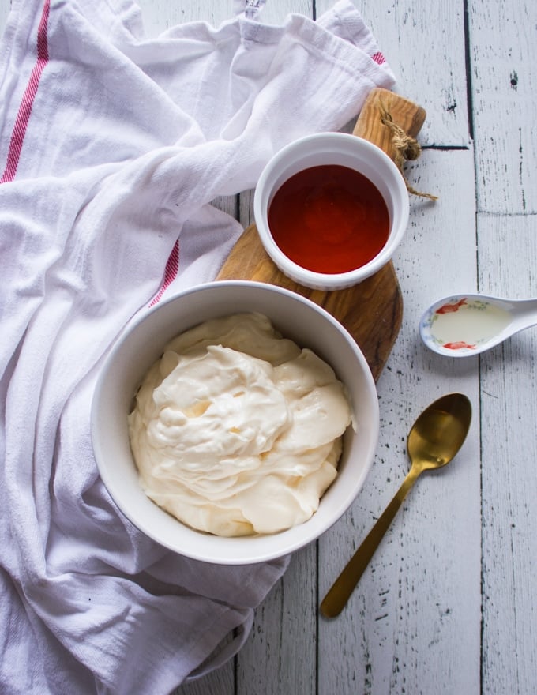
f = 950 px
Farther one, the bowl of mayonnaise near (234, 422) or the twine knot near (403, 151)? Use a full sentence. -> Of the two, the bowl of mayonnaise near (234, 422) and the twine knot near (403, 151), the farther is the twine knot.
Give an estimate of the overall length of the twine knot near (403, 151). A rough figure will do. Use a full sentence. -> The longest visible dimension of the twine knot near (403, 151) is 6cm.
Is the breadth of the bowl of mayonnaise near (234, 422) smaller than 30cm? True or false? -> True
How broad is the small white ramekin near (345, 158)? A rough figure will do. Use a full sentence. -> The span of the small white ramekin near (345, 158) from edge to edge is 9cm.
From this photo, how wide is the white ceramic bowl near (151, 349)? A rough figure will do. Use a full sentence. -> The white ceramic bowl near (151, 349) measures 14cm across.
